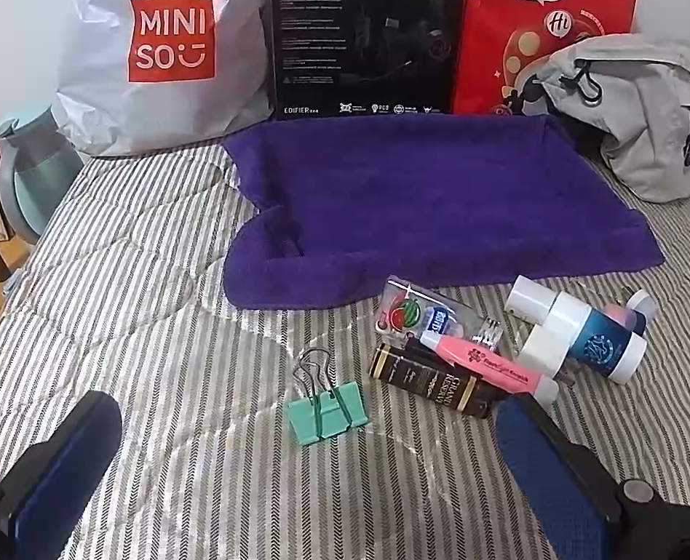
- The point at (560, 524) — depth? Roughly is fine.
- From the viewpoint of this photo, the point at (560, 524) is 7 centimetres away.
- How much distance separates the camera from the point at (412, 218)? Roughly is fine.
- Measured from the camera, the point at (412, 218) is 37 centimetres away.
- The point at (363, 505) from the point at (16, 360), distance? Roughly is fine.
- The direct distance between the point at (363, 505) and the point at (16, 360) works out to 26 centimetres.
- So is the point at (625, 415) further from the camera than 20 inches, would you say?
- No.
